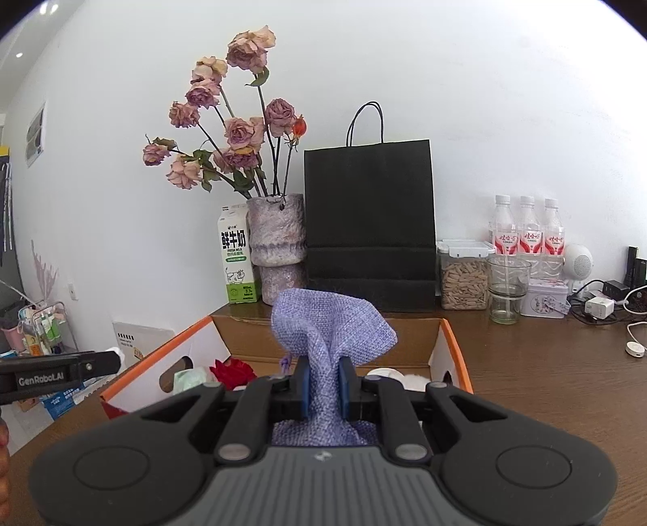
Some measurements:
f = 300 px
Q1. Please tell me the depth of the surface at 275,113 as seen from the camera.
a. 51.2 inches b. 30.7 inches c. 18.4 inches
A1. c

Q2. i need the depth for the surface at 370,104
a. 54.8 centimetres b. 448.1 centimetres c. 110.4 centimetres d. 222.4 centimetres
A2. a

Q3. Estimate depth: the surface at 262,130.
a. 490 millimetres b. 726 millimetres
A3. a

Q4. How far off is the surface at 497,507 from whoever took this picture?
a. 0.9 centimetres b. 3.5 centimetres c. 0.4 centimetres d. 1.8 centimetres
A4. b

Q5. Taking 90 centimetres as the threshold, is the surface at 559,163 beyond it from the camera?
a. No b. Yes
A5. a

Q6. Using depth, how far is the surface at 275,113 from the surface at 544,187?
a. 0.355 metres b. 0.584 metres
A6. b

